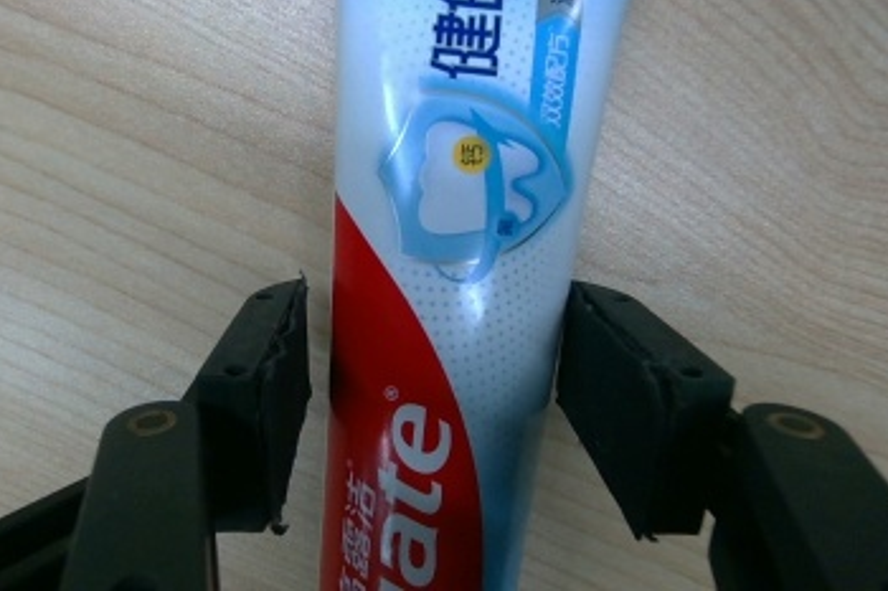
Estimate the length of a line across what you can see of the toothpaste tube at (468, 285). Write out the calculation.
Real size ≈ 3.4 cm
Opposite edges: (333, 281), (566, 289)
Size in pixels = √((566 - 333)² + (289 - 281)²) = 233 px
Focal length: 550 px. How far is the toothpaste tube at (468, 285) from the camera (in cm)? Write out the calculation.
Depth = focal length · real size / size in pixels = 550 · 3.4 / 233 = 8.0 cm
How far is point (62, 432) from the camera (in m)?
0.12
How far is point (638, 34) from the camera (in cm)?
10.1
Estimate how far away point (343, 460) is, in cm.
8.3
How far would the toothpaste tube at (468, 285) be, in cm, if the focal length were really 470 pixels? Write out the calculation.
Depth = focal length · real size / size in pixels = 470 · 3.4 / 233 = 6.9 cm
